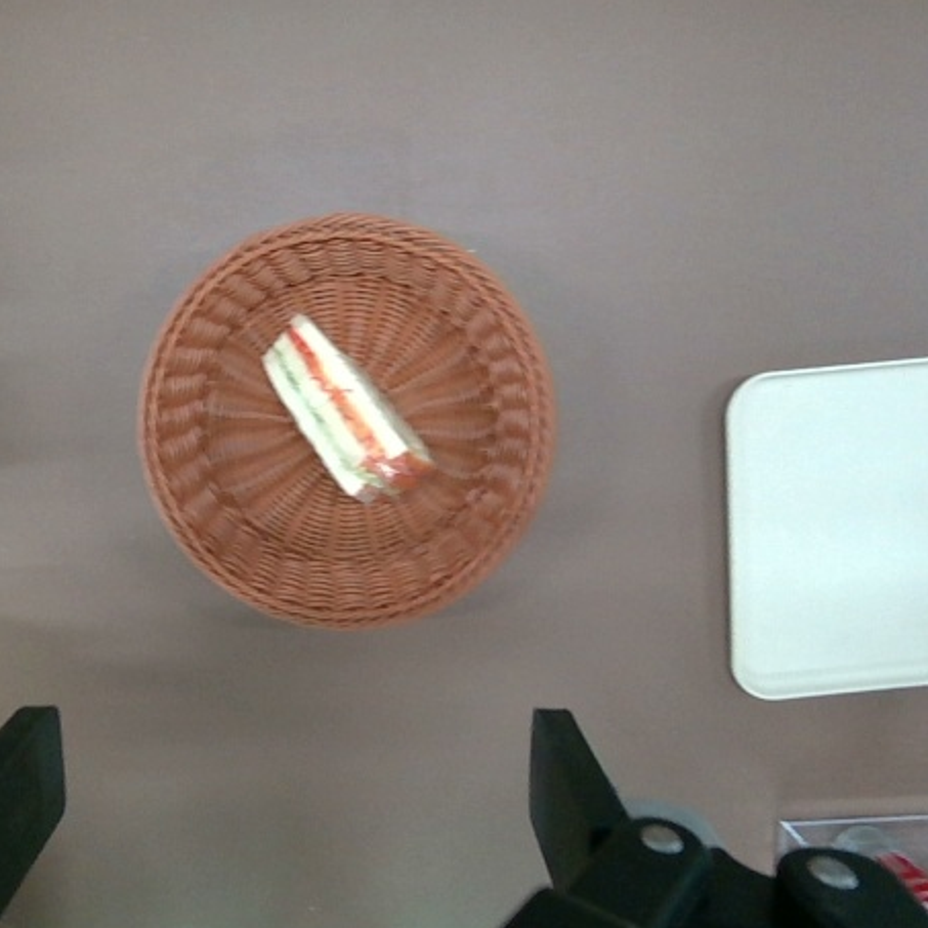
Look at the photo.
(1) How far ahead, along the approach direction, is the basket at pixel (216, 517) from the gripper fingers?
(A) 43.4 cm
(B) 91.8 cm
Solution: A
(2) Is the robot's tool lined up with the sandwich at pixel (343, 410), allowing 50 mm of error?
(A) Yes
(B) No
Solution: A
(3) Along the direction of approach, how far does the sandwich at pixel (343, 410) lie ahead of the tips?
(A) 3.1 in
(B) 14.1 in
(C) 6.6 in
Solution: B
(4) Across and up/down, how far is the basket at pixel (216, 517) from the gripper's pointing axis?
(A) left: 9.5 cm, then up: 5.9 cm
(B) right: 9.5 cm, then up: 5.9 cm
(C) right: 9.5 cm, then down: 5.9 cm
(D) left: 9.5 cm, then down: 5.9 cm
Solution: D
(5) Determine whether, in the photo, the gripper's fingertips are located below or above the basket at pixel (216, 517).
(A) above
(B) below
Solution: B
